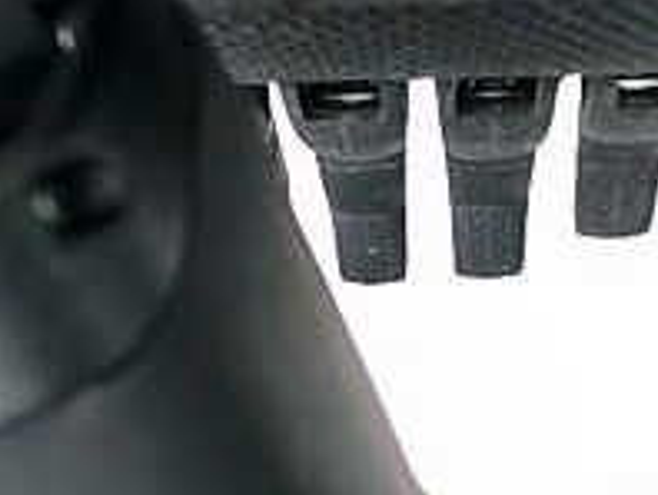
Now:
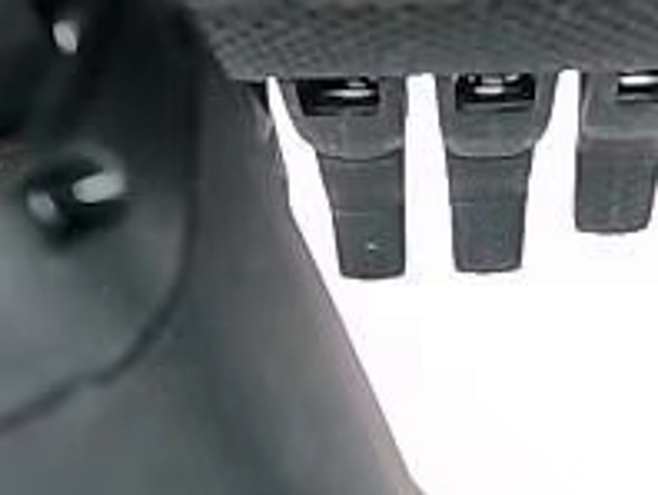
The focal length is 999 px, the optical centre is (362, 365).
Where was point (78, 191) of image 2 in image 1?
on the gripper
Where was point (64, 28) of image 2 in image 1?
on the gripper
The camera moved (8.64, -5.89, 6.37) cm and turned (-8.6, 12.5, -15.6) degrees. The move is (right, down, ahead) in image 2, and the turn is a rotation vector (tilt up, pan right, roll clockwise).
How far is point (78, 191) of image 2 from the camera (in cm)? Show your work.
In image 1: it moves with the camera, so can't triangulate
Depth by eye ~ 5.0 cm
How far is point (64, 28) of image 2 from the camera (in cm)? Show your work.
In image 1: it moves with the camera, so can't triangulate
Depth by eye ~ 5.8 cm
